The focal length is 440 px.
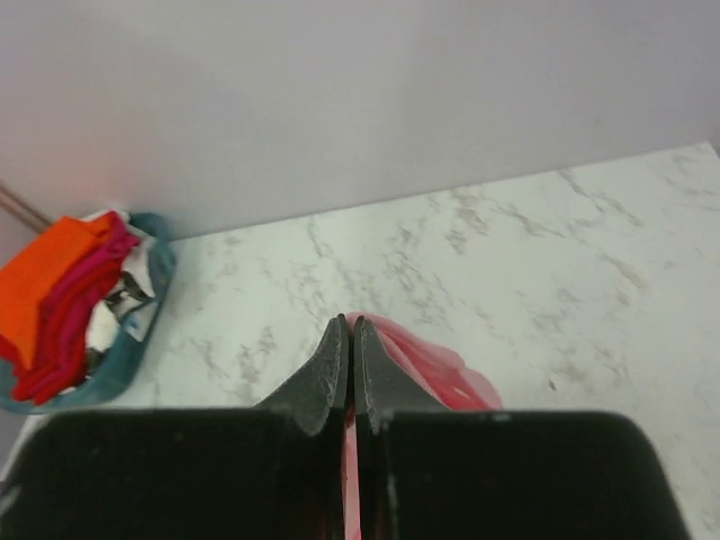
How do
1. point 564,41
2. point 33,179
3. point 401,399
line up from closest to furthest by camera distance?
point 401,399 < point 564,41 < point 33,179

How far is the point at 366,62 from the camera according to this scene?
55.6 cm

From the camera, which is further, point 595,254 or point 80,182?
point 80,182

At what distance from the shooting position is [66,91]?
613 mm

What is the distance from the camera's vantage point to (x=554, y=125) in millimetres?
616

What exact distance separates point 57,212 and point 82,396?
39.8cm

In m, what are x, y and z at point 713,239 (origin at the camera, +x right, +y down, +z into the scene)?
(0.444, -0.040, 0.542)

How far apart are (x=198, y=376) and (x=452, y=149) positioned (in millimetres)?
518

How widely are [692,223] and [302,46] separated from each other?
54.8cm

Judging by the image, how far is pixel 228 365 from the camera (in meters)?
0.662

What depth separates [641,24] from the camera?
1.637ft

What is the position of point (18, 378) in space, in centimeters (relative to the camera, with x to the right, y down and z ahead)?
(-52.0, 16.4, 66.5)

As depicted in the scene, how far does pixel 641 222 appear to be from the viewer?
1.920 ft

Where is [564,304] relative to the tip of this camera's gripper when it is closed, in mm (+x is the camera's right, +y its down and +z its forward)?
(263, 21, 406)

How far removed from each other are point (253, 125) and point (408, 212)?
0.908 feet

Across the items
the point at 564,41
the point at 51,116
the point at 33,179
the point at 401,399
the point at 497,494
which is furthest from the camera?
the point at 33,179

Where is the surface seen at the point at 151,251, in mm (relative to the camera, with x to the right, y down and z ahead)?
(-353, -34, 747)

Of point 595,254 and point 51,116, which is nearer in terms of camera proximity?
point 595,254

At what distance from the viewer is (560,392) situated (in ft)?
1.632

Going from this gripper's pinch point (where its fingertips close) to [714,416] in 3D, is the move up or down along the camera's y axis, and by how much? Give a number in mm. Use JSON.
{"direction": "down", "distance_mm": 127}

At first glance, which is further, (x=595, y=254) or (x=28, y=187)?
(x=28, y=187)

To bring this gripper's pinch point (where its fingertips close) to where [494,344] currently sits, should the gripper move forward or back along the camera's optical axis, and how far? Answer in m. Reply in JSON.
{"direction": "forward", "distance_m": 0.404}

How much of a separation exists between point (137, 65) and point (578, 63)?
56.7 centimetres

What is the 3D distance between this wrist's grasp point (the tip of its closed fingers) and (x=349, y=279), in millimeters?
535

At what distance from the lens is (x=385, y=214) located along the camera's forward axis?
0.739 m

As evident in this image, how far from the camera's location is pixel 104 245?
0.645 m

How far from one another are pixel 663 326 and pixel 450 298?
250 mm
